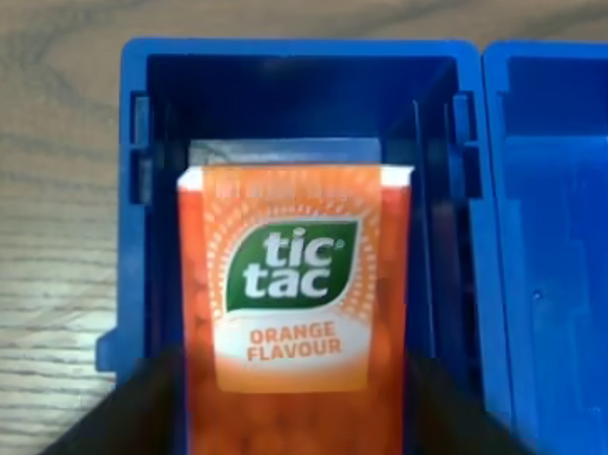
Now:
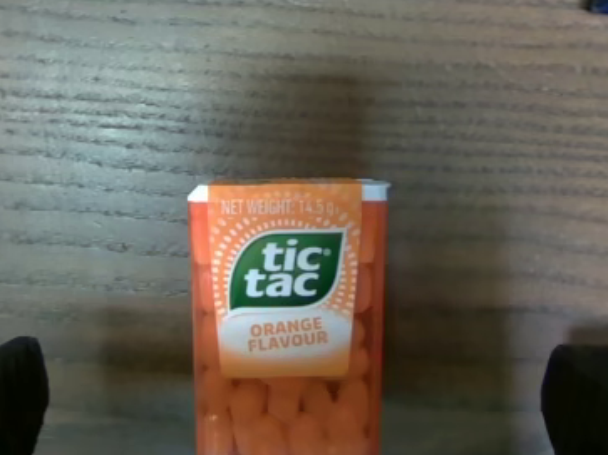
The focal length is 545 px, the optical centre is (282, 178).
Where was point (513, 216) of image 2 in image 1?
out of view
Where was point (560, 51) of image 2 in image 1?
out of view
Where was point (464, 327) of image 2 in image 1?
out of view
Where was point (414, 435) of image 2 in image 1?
out of view
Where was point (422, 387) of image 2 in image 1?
out of view
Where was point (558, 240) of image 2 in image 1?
out of view
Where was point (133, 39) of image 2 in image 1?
out of view
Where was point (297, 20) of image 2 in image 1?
out of view
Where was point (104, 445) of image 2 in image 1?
out of view
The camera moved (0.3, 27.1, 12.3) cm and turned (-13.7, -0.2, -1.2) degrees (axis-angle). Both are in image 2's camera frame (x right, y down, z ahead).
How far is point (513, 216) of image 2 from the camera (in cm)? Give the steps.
In image 1: out of view, so can't triangulate
Depth ≈ 12.1 cm
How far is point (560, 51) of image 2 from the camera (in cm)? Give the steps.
In image 1: out of view, so can't triangulate
Depth ≈ 12.0 cm
